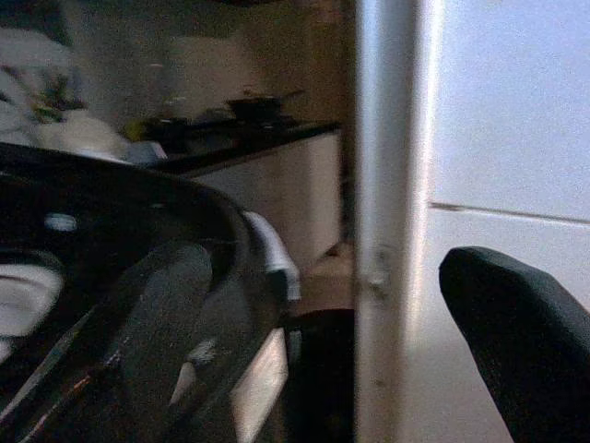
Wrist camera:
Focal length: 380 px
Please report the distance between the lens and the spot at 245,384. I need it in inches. The spot at 245,384 sits about 9.4 in away.
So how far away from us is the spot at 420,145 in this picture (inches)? Its depth is about 10.6 in.
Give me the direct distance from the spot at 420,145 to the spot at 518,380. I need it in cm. Somewhere around 22.2 cm.
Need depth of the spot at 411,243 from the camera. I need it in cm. About 30.0 cm.
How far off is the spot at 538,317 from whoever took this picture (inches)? Looks like 2.6 in.
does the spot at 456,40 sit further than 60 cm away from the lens no
